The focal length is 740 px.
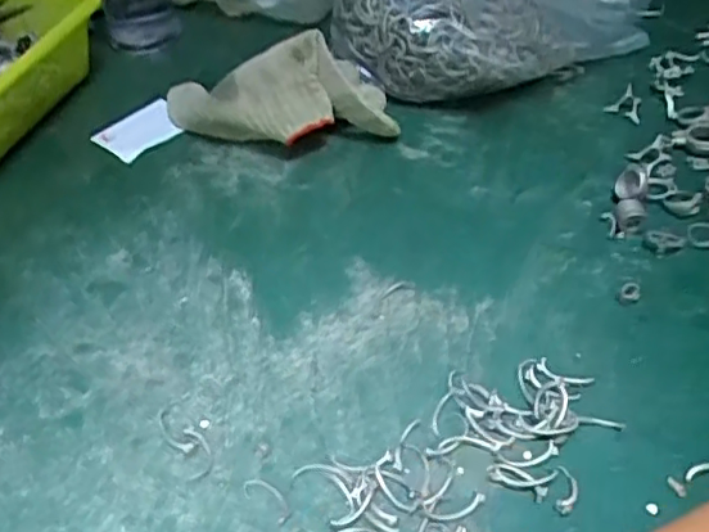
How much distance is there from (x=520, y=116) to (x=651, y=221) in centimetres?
15.5

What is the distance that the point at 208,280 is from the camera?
481mm

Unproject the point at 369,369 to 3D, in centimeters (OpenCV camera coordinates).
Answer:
(0.8, 5.9, 42.2)

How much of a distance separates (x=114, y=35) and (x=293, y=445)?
19.19 inches

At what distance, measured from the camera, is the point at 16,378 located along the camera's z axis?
430 mm

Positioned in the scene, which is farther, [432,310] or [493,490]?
[432,310]

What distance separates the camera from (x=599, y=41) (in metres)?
0.642

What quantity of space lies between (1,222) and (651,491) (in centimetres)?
44.8

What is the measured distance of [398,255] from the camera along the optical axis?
485mm

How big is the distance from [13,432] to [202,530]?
127 millimetres

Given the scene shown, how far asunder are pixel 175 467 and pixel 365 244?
191mm

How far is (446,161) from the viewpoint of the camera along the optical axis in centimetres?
55.4

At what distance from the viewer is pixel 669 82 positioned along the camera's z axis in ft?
1.981

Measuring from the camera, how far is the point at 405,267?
0.474 metres

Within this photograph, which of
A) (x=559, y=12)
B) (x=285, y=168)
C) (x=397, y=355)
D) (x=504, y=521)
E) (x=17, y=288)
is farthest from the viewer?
(x=559, y=12)

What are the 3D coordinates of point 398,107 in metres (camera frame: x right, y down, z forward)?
(0.037, -0.134, 0.626)

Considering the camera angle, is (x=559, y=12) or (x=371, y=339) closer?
(x=371, y=339)

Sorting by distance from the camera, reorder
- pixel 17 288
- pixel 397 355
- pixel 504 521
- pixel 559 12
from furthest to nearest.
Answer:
pixel 559 12
pixel 17 288
pixel 397 355
pixel 504 521

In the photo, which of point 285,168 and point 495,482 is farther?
point 285,168

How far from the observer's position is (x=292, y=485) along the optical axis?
14.61 inches

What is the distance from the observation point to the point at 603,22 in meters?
0.660

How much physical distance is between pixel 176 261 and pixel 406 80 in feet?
0.809

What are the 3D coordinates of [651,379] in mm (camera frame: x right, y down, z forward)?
(160, 61, 399)
